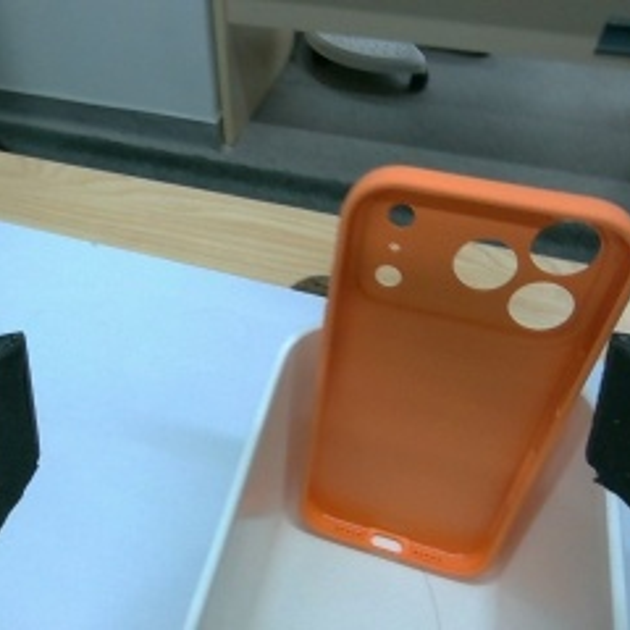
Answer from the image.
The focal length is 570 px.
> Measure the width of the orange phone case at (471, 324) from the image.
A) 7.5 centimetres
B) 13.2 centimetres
A) 7.5 centimetres
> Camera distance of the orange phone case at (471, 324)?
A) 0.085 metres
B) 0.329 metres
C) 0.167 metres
C) 0.167 metres
